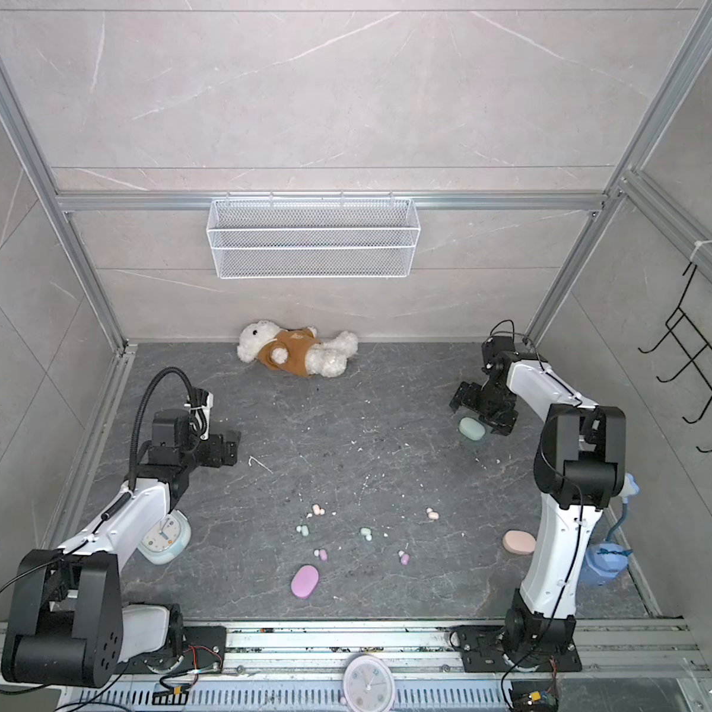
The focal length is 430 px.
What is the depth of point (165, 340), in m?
1.25
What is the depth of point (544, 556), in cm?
63.4
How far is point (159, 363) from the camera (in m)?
1.19
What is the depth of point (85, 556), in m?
0.46
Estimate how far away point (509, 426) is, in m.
0.94
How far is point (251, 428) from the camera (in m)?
1.05
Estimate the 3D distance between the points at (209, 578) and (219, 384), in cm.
48.2
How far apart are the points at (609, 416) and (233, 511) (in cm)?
69.4
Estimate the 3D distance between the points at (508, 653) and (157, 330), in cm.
110.3
